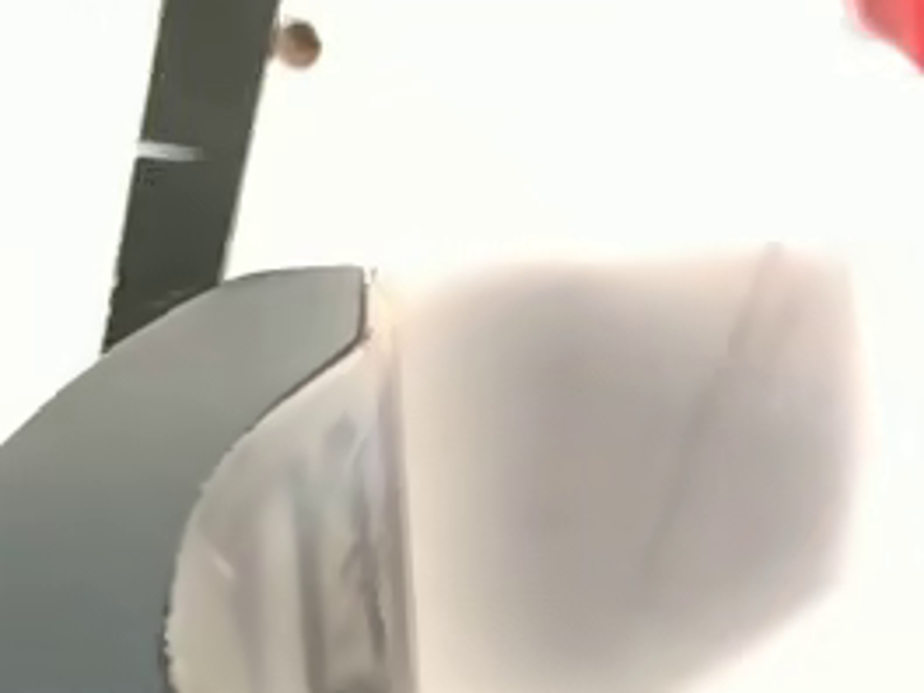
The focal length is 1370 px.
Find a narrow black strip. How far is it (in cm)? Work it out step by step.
Pixel: (218, 8)
Endpoints: (139, 148), (242, 169)
Size in pixels = sqrt((242 - 139)^2 + (169 - 148)^2) = 105 px
Actual size ≈ 1.8 cm
Depth = focal length * actual size / size in pixels = 1370 * 1.8 / 105 = 23.5 cm
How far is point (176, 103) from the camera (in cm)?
23.6
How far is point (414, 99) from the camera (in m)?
0.231
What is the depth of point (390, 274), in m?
0.245
